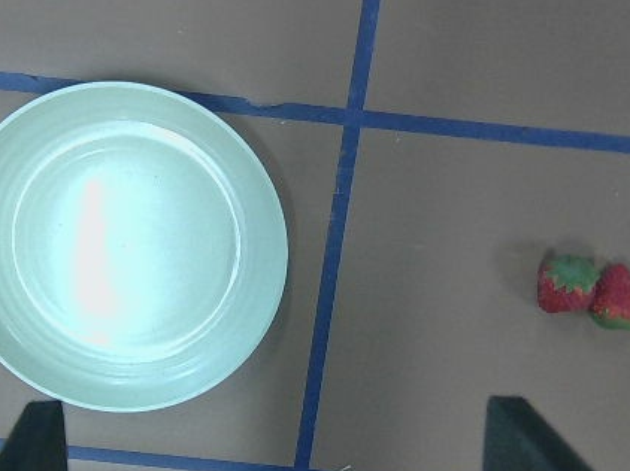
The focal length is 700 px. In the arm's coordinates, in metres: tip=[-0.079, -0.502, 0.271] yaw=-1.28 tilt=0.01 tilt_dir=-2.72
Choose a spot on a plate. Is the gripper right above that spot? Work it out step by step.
Plate: at (117, 240)
Going straight down, the gripper lands at: (252, 216)
Gap right in the image ≈ -0.082 m
Gap up in the image ≈ -0.015 m
Image right, in the arm's axes = (cos(yaw), sin(yaw)) = (cos(-1.28), sin(-1.28)) = (0.287, -0.958)
Image up, in the arm's axes = (-sin(yaw), cos(yaw)) = (0.958, 0.287)
Move = gap right × image right + gap up × image up = -0.082 × (0.287, -0.958) + (-0.015) × (0.958, 0.287) = (-0.038, 0.074) m
Target = tip + move = (-0.079, -0.502) + (-0.038, 0.074) = (-0.117, -0.428) m
Length of the move = √((-0.038)² + 0.074²) = 0.083 m
Lined up (within 0.02 m)? 0.083 ≥ 0.02, so no
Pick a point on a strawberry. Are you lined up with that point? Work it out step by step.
Strawberry: at (568, 277)
Going straight down, the gripper lands at: (252, 216)
Gap right in the image ≈ 0.182 m
Gap up in the image ≈ -0.037 m
Image right, in the arm's axes = (cos(yaw), sin(yaw)) = (cos(-1.28), sin(-1.28)) = (0.287, -0.958)
Image up, in the arm's axes = (-sin(yaw), cos(yaw)) = (0.958, 0.287)
Move = gap right × image right + gap up × image up = 0.182 × (0.287, -0.958) + (-0.037) × (0.958, 0.287) = (0.017, -0.185) m
Target = tip + move = (-0.079, -0.502) + (0.017, -0.185) = (-0.062, -0.687) m
Length of the move = √(0.017² + (-0.185)²) = 0.186 m
Lined up (within 0.02 m)? 0.186 ≥ 0.02, so no
